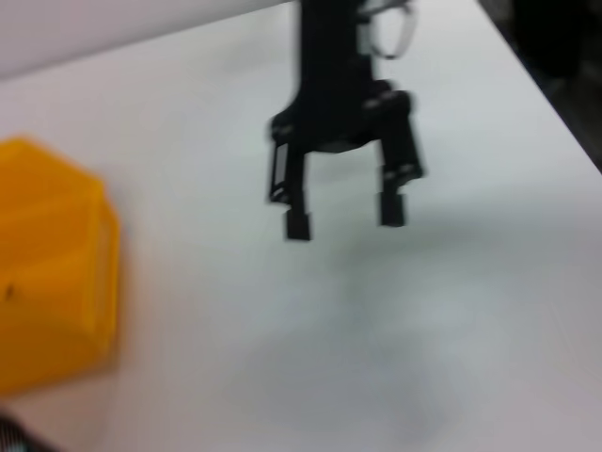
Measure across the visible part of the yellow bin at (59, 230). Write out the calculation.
Real size ≈ 16.4 cm
Opposite edges: (59, 159), (59, 379)
Size in the image = 379 − 159 = 220 px
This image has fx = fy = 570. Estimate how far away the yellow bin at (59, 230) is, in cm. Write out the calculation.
Distance = focal length × real size / size in the image = 570 × 16.4 / 220 = 42.5 cm
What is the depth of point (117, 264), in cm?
45.7
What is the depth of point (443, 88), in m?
0.543
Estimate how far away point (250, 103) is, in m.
0.587
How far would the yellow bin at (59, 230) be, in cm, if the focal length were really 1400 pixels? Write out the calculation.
Distance = focal length × real size / size in the image = 1400 × 16.4 / 220 = 104.4 cm
